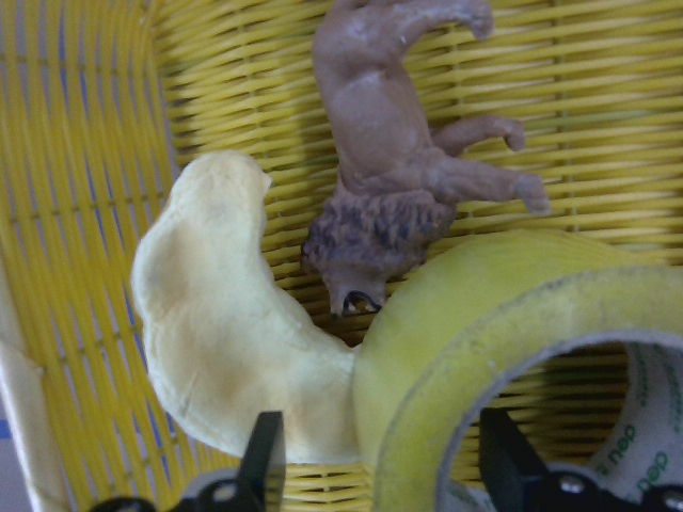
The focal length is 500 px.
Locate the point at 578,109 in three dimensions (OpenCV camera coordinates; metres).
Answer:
(0.076, -0.048, 0.159)

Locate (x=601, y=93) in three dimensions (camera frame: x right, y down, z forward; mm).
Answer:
(82, -52, 156)

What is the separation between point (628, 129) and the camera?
0.157m

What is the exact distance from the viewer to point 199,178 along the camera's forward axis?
0.472 feet

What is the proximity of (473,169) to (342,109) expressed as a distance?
4.2cm

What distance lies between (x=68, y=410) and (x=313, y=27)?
0.487 feet

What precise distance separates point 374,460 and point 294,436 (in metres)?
0.051

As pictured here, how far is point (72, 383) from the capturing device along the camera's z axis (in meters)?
0.156

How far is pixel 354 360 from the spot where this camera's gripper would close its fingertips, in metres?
0.026

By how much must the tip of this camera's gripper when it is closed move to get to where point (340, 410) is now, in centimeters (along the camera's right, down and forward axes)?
(-1.3, -0.8, 0.0)

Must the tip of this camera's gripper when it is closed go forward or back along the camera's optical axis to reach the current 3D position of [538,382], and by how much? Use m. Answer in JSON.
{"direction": "forward", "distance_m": 0.019}

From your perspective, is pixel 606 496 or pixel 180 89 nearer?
pixel 606 496

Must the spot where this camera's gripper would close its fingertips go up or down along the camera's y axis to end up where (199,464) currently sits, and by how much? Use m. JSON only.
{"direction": "down", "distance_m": 0.022}

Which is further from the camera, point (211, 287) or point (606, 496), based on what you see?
point (211, 287)

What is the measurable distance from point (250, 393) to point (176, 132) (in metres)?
0.101

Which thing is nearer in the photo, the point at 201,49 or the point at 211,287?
the point at 211,287

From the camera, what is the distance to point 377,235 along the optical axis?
149 millimetres

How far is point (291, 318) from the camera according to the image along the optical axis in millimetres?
157

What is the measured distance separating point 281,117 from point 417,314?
89mm

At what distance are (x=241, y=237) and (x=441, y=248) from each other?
0.070 meters

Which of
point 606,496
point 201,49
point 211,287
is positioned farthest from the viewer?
point 201,49

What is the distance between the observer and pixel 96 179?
0.166 meters

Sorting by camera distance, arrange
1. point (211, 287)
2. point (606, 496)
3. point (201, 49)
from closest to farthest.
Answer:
point (606, 496) < point (211, 287) < point (201, 49)

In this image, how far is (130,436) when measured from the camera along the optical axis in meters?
0.171

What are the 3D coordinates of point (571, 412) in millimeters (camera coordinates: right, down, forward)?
(84, 57, 181)

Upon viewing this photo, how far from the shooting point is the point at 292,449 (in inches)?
6.29

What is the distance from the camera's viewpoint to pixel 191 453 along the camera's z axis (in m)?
0.189
